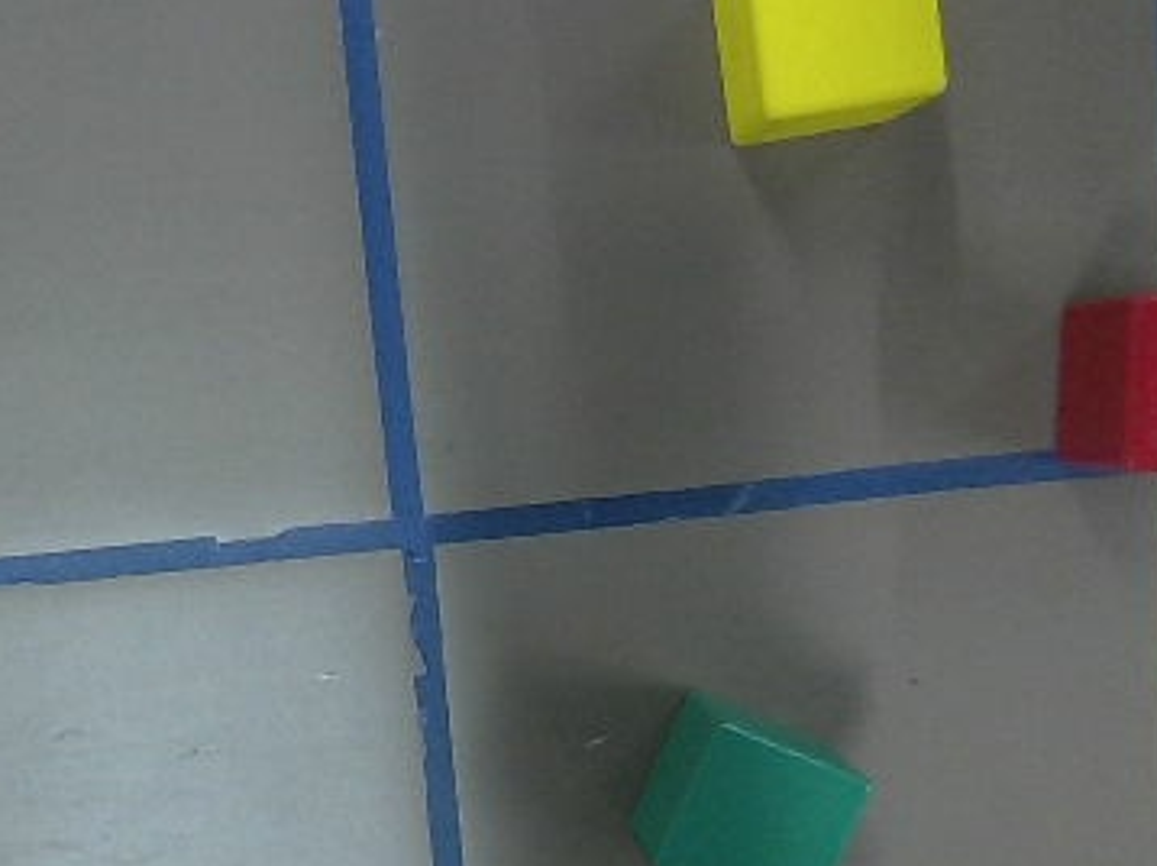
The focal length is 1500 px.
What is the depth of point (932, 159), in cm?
45.5
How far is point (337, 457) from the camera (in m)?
0.472
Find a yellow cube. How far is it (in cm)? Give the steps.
Position in the image: (825, 8)
Endpoints: (718, 44), (938, 7)
Span in the image = √((938 − 718)² + (44 − 7)²) = 223 px
True span ≈ 5.9 cm
Distance = focal length × true span ÷ span in the image = 1500 × 5.9 ÷ 223 = 39.7 cm
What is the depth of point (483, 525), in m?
0.474
